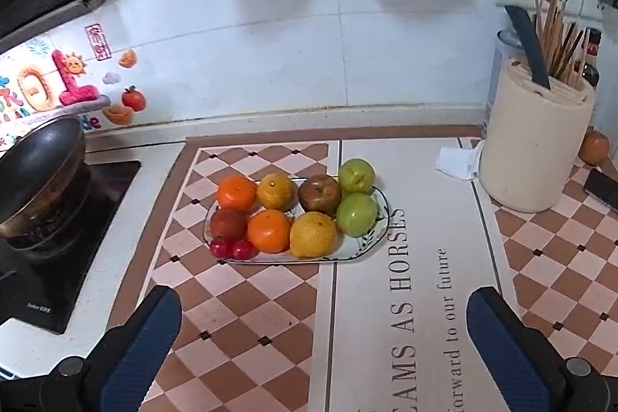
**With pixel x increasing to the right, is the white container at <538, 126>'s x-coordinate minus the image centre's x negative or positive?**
positive

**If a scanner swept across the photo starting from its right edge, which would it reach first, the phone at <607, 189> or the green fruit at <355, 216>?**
the phone

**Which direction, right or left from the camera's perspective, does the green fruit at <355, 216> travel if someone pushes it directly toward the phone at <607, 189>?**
right

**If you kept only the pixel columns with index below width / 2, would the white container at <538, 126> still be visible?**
no

